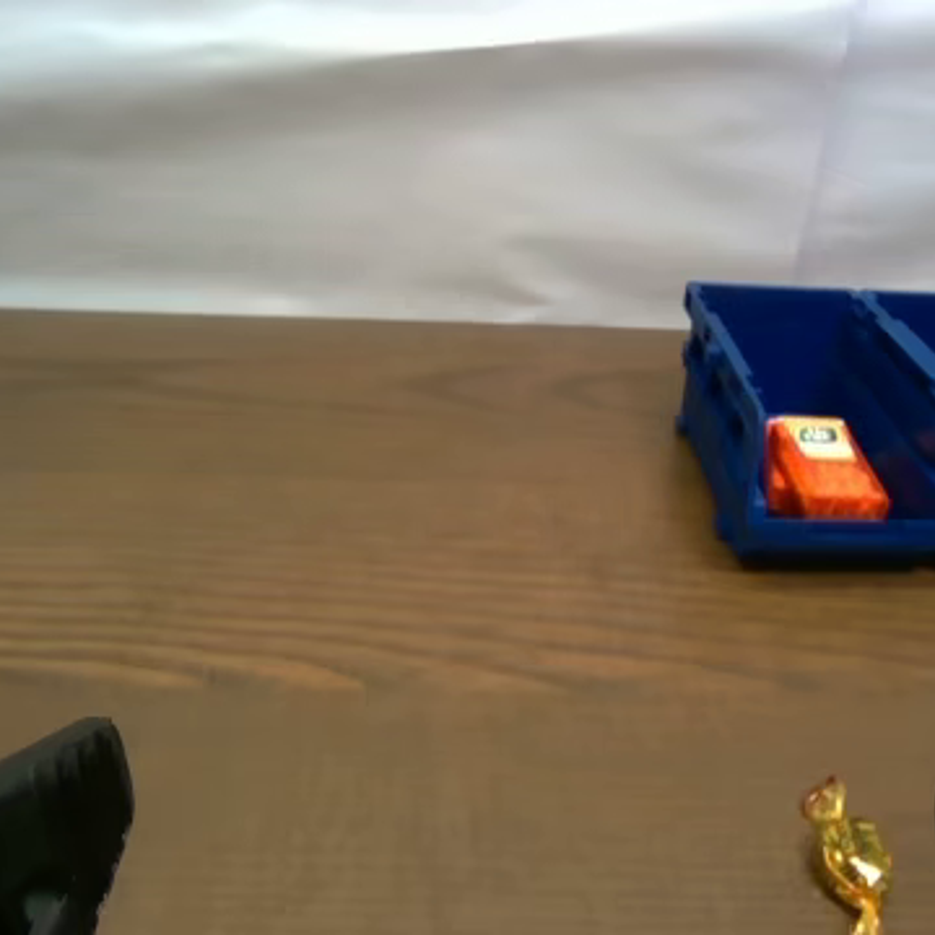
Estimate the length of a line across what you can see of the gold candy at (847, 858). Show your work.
Real size: about 2.1 cm
Edges: (822, 870), (881, 843)
Apparent size = sqrt((881 - 822)^2 + (870 - 843)^2) = 65 px
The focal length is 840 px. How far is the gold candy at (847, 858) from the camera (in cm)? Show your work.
Distance = focal length * real size / apparent size = 840 * 2.1 / 65 = 27.1 cm
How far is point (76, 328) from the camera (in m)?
0.577
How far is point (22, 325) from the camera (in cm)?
57.7
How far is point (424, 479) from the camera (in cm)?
44.2
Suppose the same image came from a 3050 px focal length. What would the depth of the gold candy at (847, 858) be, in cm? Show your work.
Distance = focal length * real size / apparent size = 3050 * 2.1 / 65 = 98.5 cm
